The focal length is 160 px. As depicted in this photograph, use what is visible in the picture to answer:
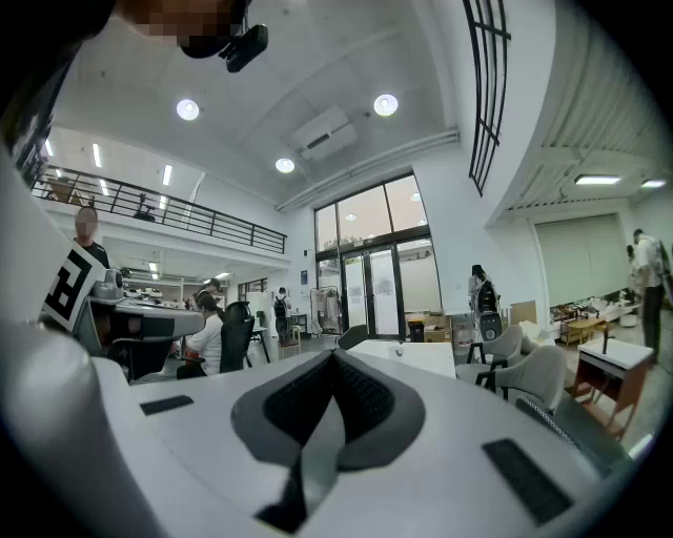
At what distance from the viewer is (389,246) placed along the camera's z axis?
3871 mm

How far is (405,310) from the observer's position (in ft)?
11.48

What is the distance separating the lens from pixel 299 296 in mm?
4809

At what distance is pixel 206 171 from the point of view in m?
3.22

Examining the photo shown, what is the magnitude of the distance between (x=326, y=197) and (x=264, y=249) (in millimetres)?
2500

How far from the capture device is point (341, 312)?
4.22m

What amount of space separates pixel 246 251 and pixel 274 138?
3.25m

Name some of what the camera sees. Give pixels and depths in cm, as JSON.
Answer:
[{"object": "table", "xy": [421, 358], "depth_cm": 77.0}]

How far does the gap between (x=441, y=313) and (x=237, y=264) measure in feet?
17.54

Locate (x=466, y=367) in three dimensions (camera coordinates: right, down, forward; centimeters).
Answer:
(109.0, 80.3, 98.4)

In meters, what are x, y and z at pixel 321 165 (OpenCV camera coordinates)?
(-0.470, -3.369, 4.485)

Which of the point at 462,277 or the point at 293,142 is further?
the point at 293,142

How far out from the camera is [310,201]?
16.555 feet

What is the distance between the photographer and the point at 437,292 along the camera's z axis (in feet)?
10.37

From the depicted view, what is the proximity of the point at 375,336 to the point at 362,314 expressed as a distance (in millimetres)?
663

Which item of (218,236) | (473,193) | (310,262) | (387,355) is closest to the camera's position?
(387,355)

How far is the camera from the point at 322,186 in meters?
4.50

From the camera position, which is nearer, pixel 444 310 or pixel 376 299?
pixel 444 310
